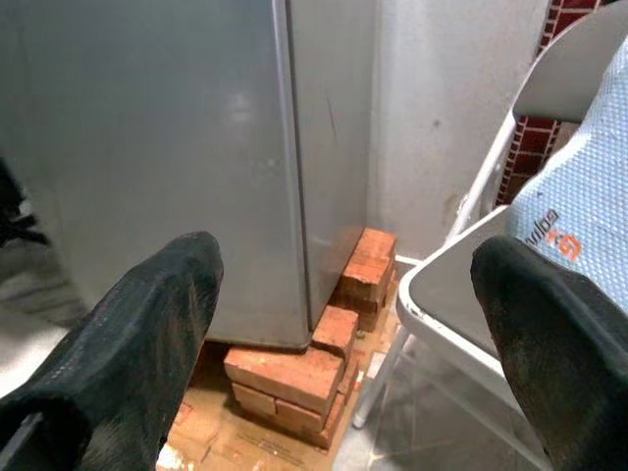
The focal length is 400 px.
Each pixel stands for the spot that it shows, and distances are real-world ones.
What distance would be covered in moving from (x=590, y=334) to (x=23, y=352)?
49.41 inches

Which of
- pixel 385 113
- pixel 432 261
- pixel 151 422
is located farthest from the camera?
pixel 385 113

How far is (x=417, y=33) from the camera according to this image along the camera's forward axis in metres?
0.76

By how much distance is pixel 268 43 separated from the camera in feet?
1.41

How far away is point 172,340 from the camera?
0.237ft

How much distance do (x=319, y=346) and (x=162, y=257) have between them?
71.0cm

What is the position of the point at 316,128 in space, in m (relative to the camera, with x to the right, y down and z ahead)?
(0.005, -0.144, 0.555)

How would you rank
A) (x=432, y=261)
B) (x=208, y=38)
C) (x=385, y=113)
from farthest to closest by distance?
1. (x=385, y=113)
2. (x=432, y=261)
3. (x=208, y=38)

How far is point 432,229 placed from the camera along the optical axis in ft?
3.23

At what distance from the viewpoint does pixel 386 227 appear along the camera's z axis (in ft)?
3.39

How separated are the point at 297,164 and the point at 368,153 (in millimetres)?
427

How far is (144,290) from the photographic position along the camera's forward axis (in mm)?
68

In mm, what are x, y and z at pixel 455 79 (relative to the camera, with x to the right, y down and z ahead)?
(283, -298, 781)

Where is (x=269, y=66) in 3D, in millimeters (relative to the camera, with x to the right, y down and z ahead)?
(-48, -184, 444)

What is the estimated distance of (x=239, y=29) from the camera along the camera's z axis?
42.5 cm

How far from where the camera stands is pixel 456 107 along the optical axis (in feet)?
2.65

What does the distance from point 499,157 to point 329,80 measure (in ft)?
1.04

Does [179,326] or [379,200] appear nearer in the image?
[179,326]

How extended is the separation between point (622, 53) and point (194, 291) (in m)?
0.63

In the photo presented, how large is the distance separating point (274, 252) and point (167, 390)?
20.99 inches

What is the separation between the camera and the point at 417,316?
0.53 metres

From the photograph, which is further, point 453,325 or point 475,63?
point 475,63
